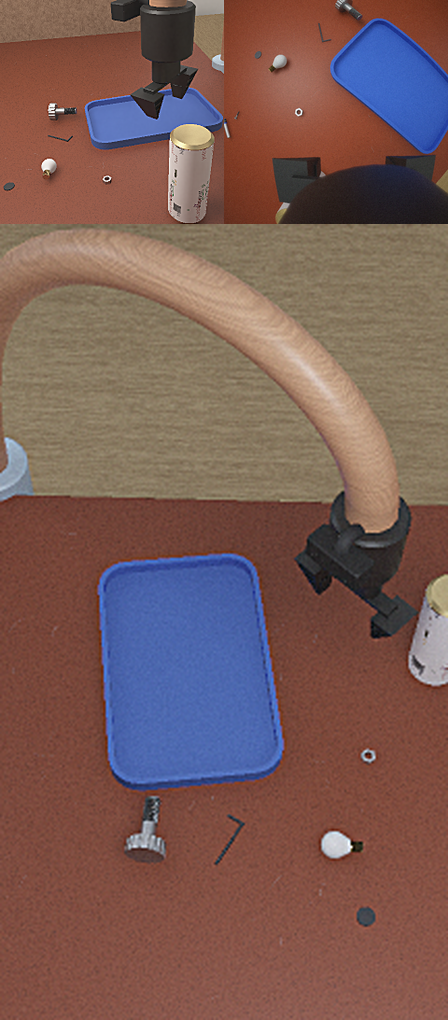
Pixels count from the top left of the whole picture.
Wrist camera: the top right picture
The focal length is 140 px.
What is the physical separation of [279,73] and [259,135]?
0.434 ft

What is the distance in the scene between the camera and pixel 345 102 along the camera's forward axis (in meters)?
0.249

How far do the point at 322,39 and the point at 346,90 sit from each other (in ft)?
0.376

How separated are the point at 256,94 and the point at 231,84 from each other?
0.085 m

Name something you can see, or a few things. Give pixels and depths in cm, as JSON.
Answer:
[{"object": "battery", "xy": [226, 128], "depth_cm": 24.9}, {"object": "tray", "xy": [398, 83], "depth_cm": 24.4}, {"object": "bulb", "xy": [278, 62], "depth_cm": 23.2}, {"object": "hex key", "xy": [321, 35], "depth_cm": 25.1}, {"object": "nut", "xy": [297, 112], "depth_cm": 24.9}, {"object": "bolt", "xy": [237, 115], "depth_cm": 25.2}]

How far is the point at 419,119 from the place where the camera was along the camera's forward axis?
241 mm

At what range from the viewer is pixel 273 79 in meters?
0.255

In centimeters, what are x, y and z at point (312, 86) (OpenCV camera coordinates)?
(-4.4, -4.7, 25.2)

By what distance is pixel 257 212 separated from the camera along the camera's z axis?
0.826ft

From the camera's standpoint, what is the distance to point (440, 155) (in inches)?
9.45

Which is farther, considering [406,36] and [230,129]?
[230,129]

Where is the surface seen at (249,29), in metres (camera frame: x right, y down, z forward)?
(-0.222, -0.207, 0.261)

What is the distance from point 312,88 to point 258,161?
0.194m

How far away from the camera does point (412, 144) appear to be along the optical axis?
22.7 centimetres

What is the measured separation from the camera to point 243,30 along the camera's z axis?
262mm

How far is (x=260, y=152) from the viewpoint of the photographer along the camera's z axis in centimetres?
25.3
